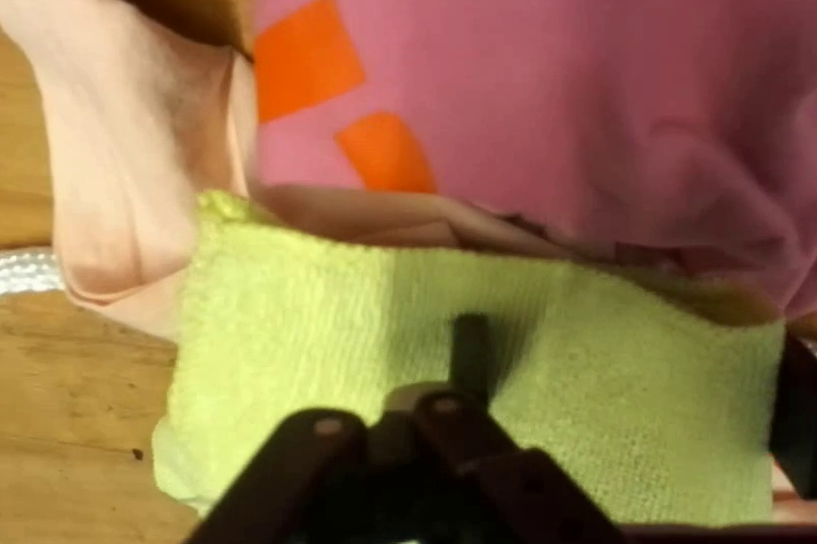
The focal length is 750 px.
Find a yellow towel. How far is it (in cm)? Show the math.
Pixel: (319, 315)
Edge pixels: (181, 346), (768, 458)
Size in pixels = √((768 - 181)² + (458 - 346)²) = 598 px
True size ≈ 13.1 cm
Depth = focal length × true size / size in pixels = 750 × 13.1 / 598 = 16.4 cm
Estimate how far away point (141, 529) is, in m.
0.329
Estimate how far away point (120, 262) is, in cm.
20.5
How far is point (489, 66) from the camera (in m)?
0.124
